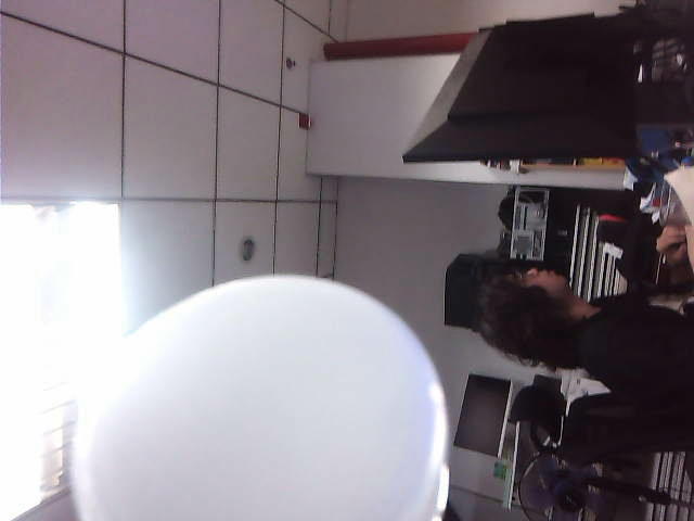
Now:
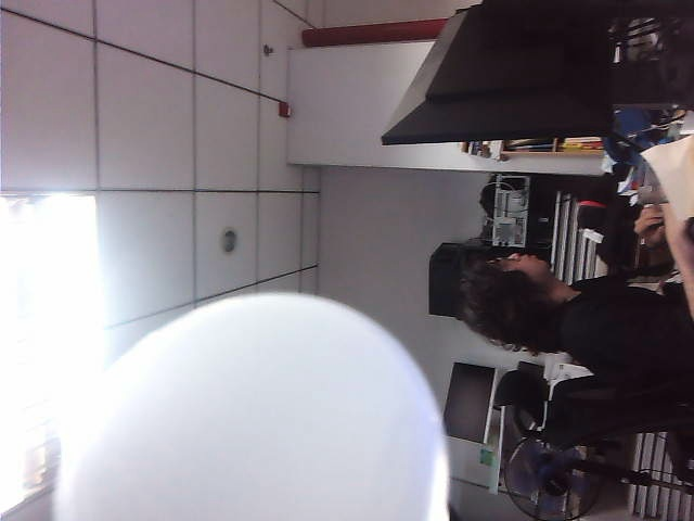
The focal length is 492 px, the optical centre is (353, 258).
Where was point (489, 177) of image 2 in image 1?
[508, 190]
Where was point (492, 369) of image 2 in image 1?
[508, 382]
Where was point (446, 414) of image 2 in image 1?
[460, 423]
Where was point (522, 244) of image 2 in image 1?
[540, 257]
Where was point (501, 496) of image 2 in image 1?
[515, 511]
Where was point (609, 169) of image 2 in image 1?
[631, 186]
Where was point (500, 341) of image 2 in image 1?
[517, 356]
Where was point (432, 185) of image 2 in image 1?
[449, 196]
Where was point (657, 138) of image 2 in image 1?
[681, 157]
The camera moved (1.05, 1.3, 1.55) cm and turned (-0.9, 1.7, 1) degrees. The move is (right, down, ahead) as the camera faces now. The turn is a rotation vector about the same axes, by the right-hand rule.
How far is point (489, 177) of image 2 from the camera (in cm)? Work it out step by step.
Match in image 1: (508, 190)
Lens distortion: small
Without the rotation = (508, 190) rotated by (0.9, -1.7, -1) degrees = (491, 180)
Disparity in y = 180 - 177 = 3 px, too small to triangulate
Depth ~ 337.7 cm
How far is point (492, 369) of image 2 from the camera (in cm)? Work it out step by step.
Match in image 1: (508, 382)
Lens distortion: small
Without the rotation = (508, 382) rotated by (0.9, -1.7, -1) degrees = (494, 370)
Disparity in x = 494 - 492 = 2 px, too small to triangulate
Depth ~ 349.6 cm
